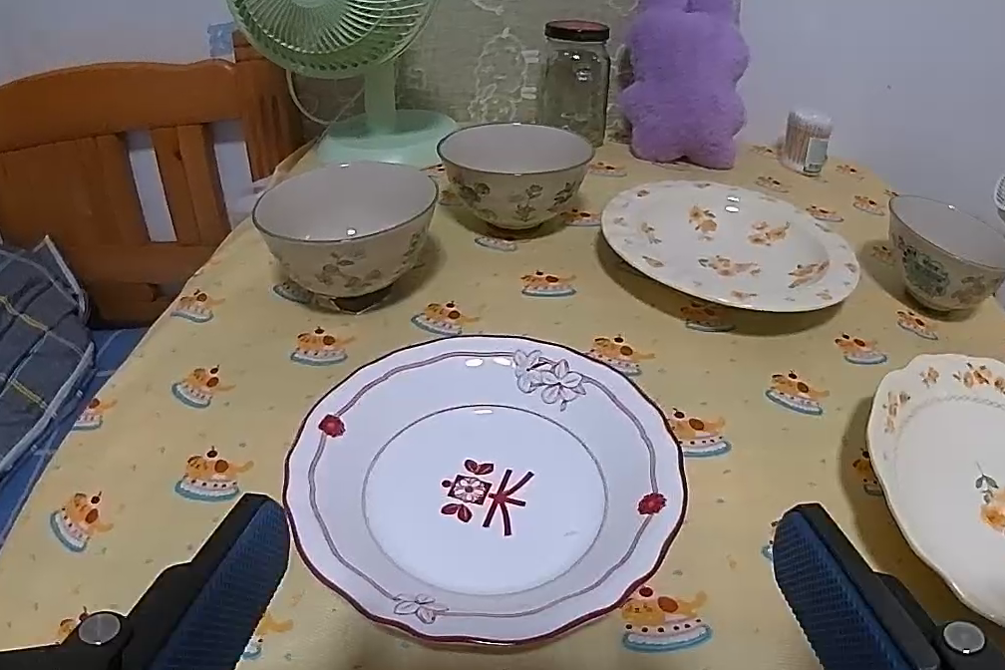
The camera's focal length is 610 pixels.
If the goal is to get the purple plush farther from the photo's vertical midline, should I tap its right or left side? left
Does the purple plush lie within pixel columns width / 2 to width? yes
